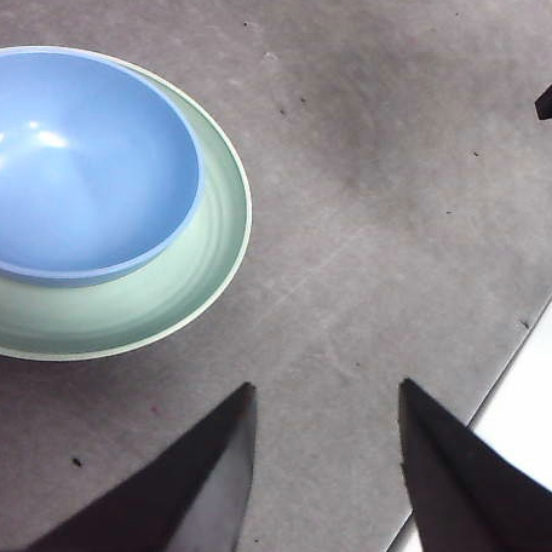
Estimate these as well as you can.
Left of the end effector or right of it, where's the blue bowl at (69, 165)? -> left
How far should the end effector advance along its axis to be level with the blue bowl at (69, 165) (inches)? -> approximately 8.4 inches
